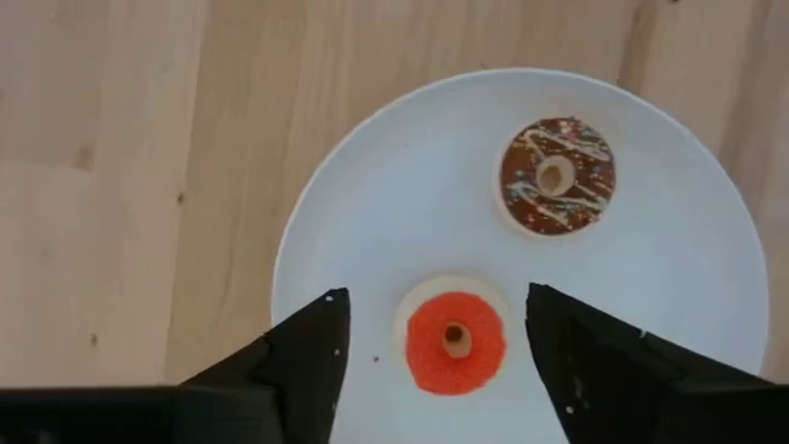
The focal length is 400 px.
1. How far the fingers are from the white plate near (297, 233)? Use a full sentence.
Distance from the claw tips to the white plate near (297, 233) is estimated at 8.3 cm.
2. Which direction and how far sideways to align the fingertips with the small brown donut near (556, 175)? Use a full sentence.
The sideways correction needed to align the end effector with the small brown donut near (556, 175) is 5.5 cm right.
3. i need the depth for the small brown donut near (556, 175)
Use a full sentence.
In camera coordinates, the small brown donut near (556, 175) has a depth of 16.4 cm.
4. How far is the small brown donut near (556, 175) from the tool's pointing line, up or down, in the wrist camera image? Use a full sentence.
Measured in the wrist cam image, the small brown donut near (556, 175)'s vertical distance from the end effector's aim line is 1.9 cm up.
